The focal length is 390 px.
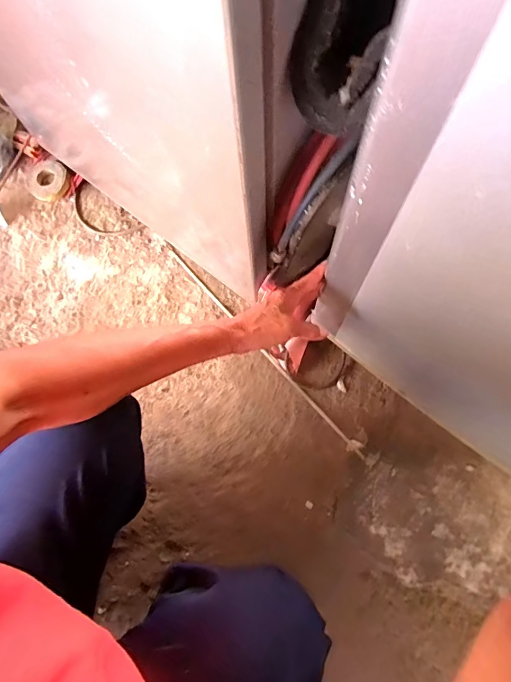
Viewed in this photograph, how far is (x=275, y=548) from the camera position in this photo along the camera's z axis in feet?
2.003

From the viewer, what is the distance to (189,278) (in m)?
0.740

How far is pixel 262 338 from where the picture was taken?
419 millimetres

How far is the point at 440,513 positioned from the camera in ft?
2.036

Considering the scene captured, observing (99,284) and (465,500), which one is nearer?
(465,500)

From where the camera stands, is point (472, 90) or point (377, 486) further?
point (377, 486)

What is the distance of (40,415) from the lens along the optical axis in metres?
0.312

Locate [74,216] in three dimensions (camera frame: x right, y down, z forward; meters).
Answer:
(-0.364, -0.250, 0.788)

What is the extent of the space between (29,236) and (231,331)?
59.4 cm

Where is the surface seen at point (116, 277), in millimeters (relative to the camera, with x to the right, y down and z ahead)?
(-266, -122, 752)

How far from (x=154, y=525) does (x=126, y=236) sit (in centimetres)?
52.2

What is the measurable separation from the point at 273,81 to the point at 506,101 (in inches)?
7.80

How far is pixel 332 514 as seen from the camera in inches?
24.35

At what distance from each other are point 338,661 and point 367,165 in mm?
661

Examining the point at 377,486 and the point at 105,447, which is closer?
the point at 105,447

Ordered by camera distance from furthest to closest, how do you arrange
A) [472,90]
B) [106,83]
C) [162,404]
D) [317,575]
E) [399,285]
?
[106,83] → [162,404] → [317,575] → [399,285] → [472,90]

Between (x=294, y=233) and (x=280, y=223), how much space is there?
1.10 inches

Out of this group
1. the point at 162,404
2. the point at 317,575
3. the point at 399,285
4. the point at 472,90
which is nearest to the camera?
the point at 472,90

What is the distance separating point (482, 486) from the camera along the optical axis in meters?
0.625

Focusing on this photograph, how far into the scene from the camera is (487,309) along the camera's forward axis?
30.6 centimetres

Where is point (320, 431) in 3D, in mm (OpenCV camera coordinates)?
(109, 151, 654)

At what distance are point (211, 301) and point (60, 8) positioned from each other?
617mm

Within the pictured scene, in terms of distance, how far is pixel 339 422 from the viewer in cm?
65.5
